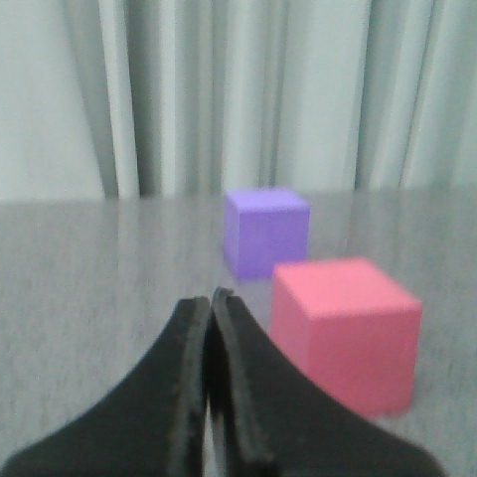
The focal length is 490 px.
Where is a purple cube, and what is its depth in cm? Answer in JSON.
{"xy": [265, 221], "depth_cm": 40.1}
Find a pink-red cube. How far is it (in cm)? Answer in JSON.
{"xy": [345, 323], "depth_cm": 24.1}
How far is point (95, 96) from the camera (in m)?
0.632
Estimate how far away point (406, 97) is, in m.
0.675
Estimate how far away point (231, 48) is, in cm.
63.8
